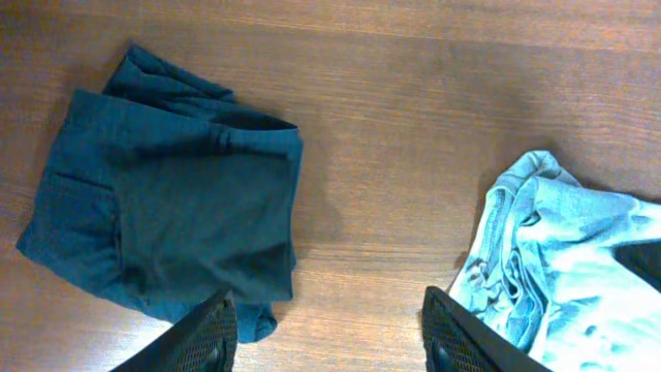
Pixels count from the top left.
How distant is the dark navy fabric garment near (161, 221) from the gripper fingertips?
27.1 cm from the fingertips.
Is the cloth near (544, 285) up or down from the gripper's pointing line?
It's down.
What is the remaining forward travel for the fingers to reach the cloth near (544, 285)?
21.2 cm.
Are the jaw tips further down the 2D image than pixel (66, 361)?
No.
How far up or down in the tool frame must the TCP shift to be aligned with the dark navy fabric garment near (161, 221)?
It's 9.6 cm down in the gripper's frame.
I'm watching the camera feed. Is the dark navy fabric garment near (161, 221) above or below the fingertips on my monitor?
In the image, the dark navy fabric garment near (161, 221) is above the fingertips.
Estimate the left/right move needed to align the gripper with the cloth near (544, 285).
Approximately 23.6 cm right.
